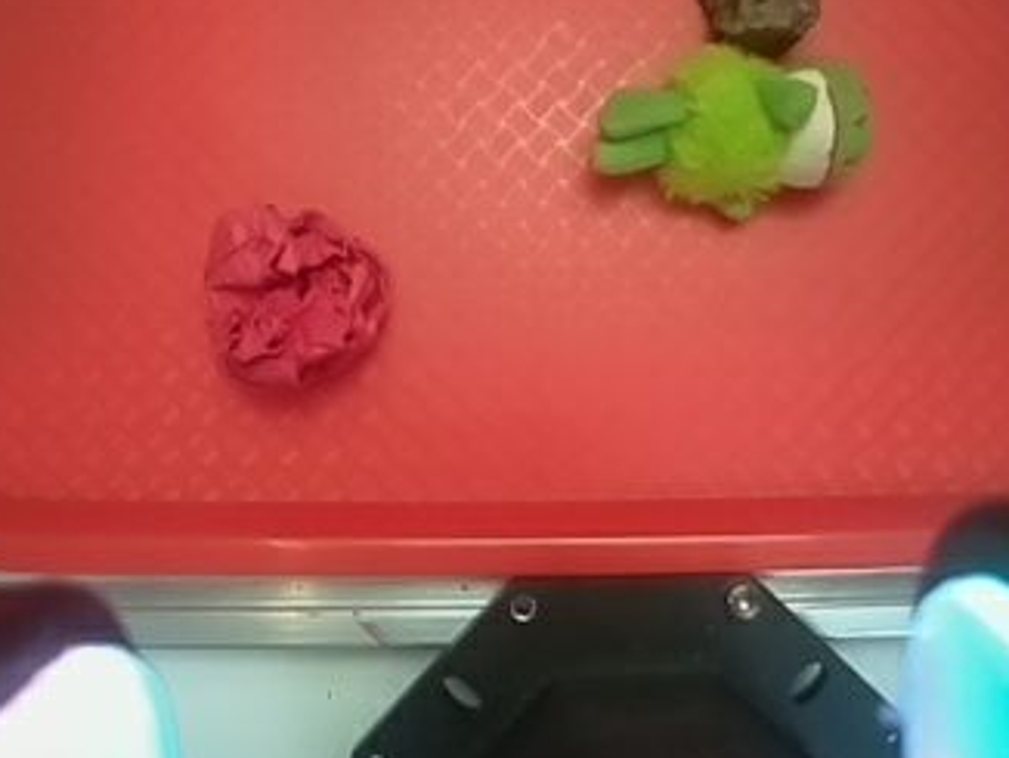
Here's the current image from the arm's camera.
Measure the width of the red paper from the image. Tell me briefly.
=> I'd say 4.7 cm.
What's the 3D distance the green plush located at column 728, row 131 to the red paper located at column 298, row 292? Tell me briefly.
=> The distance is about 11.9 cm.
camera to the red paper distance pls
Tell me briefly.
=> 26.8 cm, roughly.
